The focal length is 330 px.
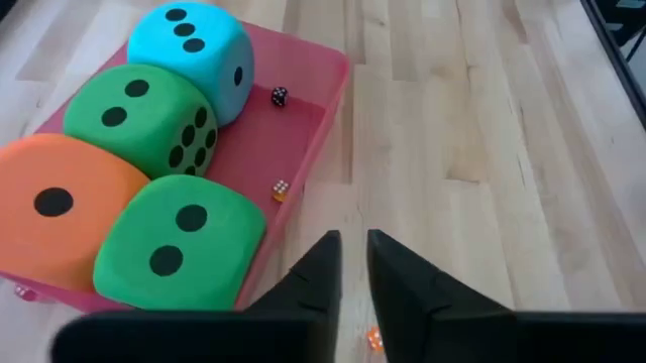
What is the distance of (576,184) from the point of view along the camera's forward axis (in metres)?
0.315

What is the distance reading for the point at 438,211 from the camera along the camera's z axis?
0.962 ft

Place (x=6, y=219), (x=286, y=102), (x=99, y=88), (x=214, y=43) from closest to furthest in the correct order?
1. (x=6, y=219)
2. (x=99, y=88)
3. (x=214, y=43)
4. (x=286, y=102)

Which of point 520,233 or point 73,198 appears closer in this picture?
point 73,198

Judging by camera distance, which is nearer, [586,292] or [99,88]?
[99,88]

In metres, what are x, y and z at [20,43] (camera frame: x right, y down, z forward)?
(-0.332, -0.153, 0.353)

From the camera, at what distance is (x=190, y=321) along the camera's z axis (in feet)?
0.114

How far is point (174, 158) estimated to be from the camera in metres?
0.235

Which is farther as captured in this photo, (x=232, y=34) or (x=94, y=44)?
(x=94, y=44)

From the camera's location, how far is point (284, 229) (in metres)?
0.277

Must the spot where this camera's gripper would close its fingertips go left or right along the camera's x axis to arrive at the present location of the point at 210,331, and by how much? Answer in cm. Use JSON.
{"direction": "left", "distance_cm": 2.3}

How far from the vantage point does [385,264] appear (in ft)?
0.275

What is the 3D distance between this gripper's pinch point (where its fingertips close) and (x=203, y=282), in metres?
0.104

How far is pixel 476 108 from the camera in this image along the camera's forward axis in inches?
13.86

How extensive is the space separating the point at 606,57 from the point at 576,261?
28.9cm

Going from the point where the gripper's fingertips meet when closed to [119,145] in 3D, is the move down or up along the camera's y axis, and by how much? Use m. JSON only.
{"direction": "up", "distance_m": 0.044}

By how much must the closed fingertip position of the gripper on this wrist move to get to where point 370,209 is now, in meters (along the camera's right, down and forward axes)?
(0.030, 0.003, 0.180)

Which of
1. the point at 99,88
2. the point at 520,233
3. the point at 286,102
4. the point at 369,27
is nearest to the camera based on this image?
the point at 99,88

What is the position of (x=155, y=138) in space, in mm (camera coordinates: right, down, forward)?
(-114, -31, 219)

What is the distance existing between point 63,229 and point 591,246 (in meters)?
0.397

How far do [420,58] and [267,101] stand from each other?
18.7 centimetres

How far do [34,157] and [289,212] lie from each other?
0.556 ft

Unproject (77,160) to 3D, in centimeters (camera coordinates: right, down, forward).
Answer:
(-14.8, -1.4, 19.3)

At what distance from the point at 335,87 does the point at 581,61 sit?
0.317 meters

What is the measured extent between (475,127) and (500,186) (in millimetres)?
69

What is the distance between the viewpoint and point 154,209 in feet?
0.614

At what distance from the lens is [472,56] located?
389 millimetres
